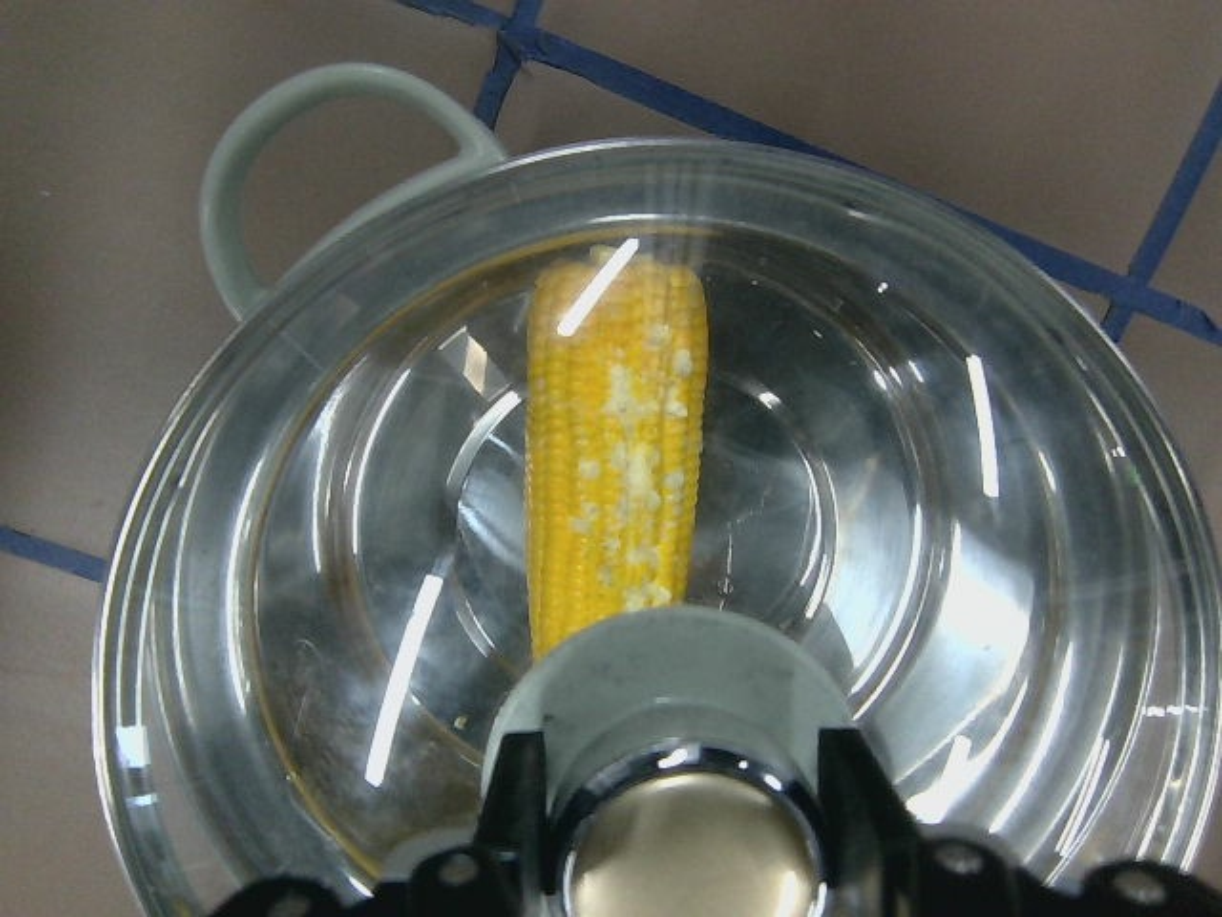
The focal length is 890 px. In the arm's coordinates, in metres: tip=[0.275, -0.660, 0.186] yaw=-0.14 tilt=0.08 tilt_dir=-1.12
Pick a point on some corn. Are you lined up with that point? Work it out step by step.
Corn: pixel (617, 335)
Going straight down, the gripper lands at: (681, 781)
Error right in the picture ≈ -0.006 m
Error up in the picture ≈ 0.078 m
Picture right, in the arm's axes = (cos(yaw), sin(yaw)) = (cos(-0.14), sin(-0.14)) = (0.990, -0.140)
Picture up, in the arm's axes = (-sin(yaw), cos(yaw)) = (0.140, 0.990)
Move = error right × picture right + error up × picture up = -0.006 × (0.990, -0.140) + 0.078 × (0.140, 0.990) = (0.005, 0.078) m
New position = tip + move = (0.275, -0.660) + (0.005, 0.078) = (0.280, -0.582) m
Distance to move = √(0.005² + 0.078²) = 0.078 m
Lined up (within 0.02 m)? 0.078 ≥ 0.02, so no
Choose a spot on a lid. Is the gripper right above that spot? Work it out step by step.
Lid: pixel (948, 497)
Going straight down, the gripper lands at: (681, 781)
Error right in the picture ≈ 0.093 m
Error up in the picture ≈ 0.026 m
Picture right, in the arm's axes = (cos(yaw), sin(yaw)) = (cos(-0.14), sin(-0.14)) = (0.990, -0.140)
Picture up, in the arm's axes = (-sin(yaw), cos(yaw)) = (0.140, 0.990)
Move = error right × picture right + error up × picture up = 0.093 × (0.990, -0.140) + 0.026 × (0.140, 0.990) = (0.096, 0.013) m
New position = tip + move = (0.275, -0.660) + (0.096, 0.013) = (0.371, -0.647) m
Distance to move = √(0.096² + 0.013²) = 0.097 m
Lined up (within 0.02 m)? 0.097 ≥ 0.02, so no
